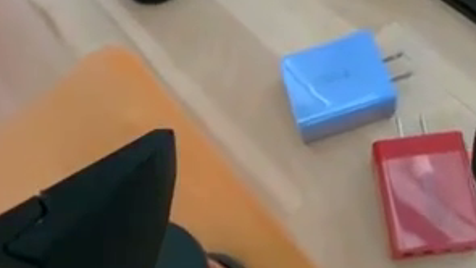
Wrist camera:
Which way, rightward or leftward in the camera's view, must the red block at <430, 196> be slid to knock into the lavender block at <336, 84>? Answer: leftward
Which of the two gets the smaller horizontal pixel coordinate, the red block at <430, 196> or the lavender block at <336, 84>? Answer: the lavender block
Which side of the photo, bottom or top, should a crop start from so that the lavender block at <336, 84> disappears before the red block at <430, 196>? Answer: top
